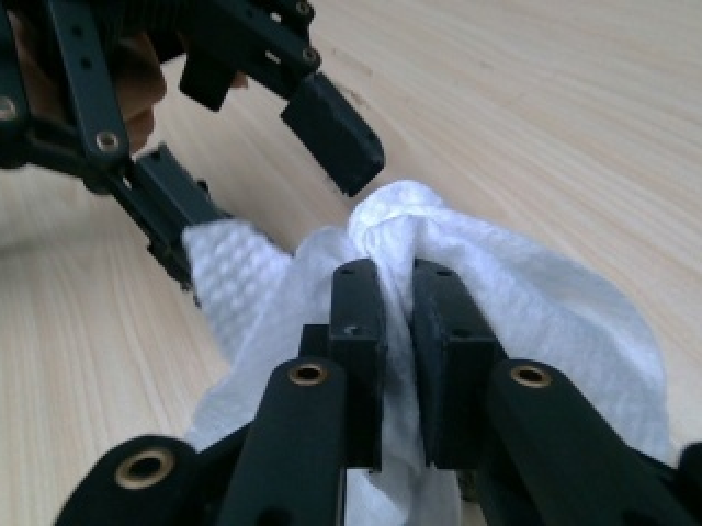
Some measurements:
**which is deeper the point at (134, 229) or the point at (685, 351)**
point at (134, 229)

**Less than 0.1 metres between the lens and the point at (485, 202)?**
no

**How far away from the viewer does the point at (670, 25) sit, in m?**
0.304

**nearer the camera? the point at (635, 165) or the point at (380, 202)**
point at (380, 202)

